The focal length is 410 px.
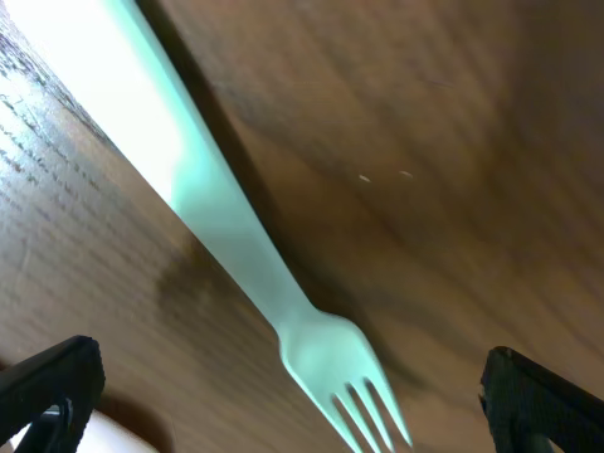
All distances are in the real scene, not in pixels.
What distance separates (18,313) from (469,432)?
15.9cm

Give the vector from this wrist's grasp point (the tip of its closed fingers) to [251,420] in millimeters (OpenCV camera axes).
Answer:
(-14, 32, 43)

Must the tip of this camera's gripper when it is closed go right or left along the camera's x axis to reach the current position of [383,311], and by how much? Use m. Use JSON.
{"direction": "right", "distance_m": 0.028}

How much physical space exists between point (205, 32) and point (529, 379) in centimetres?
9.8

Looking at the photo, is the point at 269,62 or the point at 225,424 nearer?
the point at 269,62

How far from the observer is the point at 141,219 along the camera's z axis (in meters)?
0.105

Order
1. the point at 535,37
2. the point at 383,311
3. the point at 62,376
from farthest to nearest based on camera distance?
the point at 383,311
the point at 535,37
the point at 62,376

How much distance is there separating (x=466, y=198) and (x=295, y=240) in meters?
0.049

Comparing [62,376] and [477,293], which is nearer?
[62,376]

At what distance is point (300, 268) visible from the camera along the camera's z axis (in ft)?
0.383

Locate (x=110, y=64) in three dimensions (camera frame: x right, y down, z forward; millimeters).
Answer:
(-43, -36, 89)

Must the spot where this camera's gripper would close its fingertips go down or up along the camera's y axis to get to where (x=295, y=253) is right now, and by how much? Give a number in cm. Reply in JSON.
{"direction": "up", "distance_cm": 2.7}

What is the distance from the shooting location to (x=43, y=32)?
3.34 inches

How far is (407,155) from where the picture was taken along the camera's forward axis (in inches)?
4.24

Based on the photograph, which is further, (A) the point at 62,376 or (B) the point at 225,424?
(B) the point at 225,424

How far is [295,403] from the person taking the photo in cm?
13.8

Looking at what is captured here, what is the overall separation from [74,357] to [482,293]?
0.114 meters

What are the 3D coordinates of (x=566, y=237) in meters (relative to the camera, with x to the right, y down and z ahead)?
(0.080, 0.003, 0.126)

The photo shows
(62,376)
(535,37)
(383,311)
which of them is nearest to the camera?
(62,376)

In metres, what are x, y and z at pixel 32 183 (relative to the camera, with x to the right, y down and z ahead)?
(-0.066, -0.011, 0.097)

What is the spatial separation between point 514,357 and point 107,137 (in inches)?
4.08

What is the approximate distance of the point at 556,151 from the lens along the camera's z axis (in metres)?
0.114

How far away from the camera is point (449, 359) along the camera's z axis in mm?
139

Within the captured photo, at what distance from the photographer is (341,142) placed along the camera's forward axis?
0.341ft

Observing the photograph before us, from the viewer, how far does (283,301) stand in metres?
0.120

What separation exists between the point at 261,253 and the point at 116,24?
0.064m

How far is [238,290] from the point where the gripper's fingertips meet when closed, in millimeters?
31
